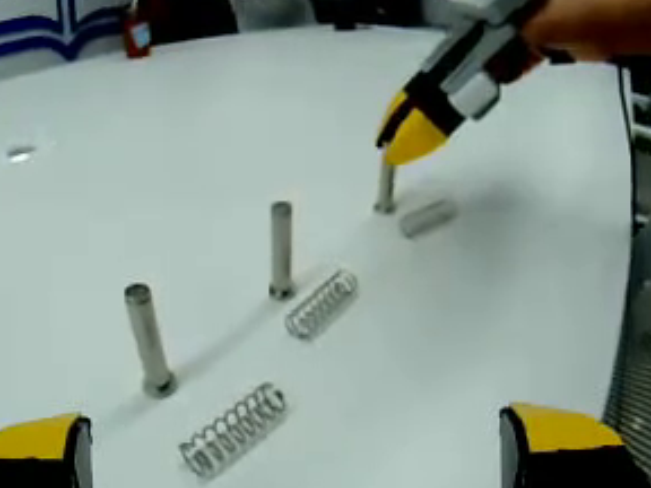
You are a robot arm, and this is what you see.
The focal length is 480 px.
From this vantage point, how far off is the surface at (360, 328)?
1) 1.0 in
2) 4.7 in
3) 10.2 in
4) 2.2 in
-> 3)
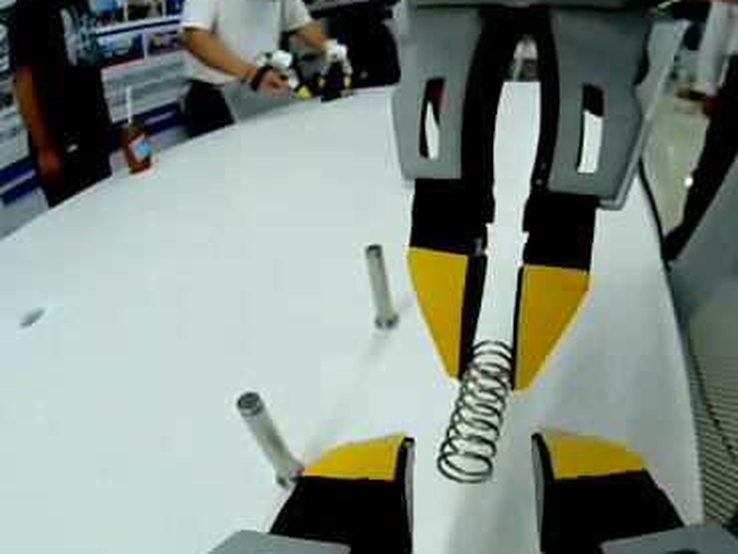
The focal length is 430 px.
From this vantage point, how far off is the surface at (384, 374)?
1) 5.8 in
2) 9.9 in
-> 2)
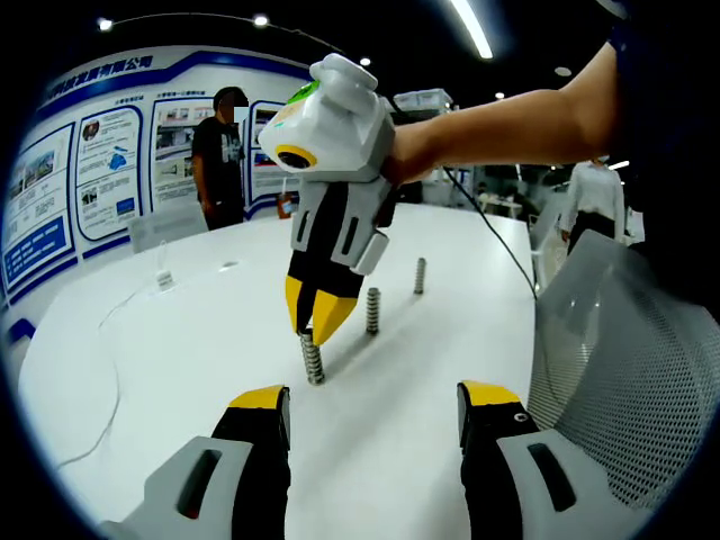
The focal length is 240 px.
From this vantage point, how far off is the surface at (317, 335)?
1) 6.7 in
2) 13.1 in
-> 1)
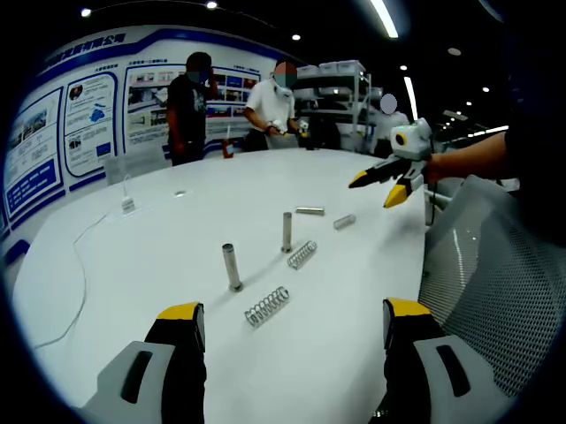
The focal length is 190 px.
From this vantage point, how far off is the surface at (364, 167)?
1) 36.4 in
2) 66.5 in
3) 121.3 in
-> 1)
